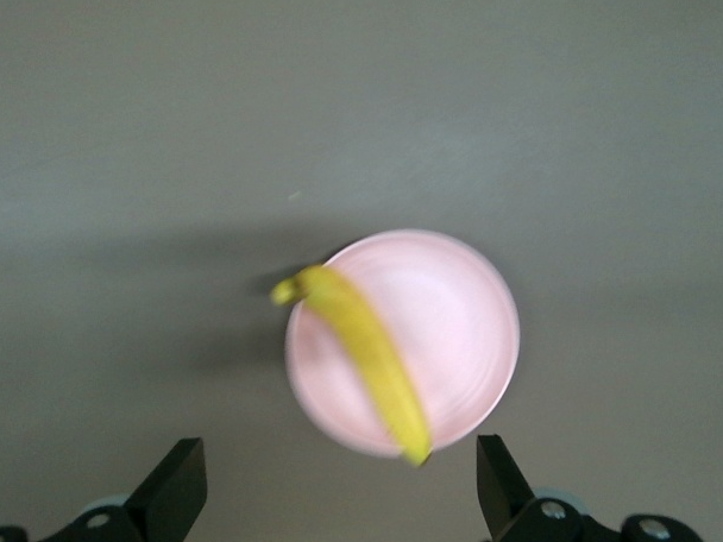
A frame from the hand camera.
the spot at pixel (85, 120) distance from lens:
39 cm
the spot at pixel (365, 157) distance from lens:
40 cm
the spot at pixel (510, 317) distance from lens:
40 cm
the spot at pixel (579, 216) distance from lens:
41 cm
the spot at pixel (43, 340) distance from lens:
41 cm
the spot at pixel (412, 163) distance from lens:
40 cm
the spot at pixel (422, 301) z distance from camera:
41 cm
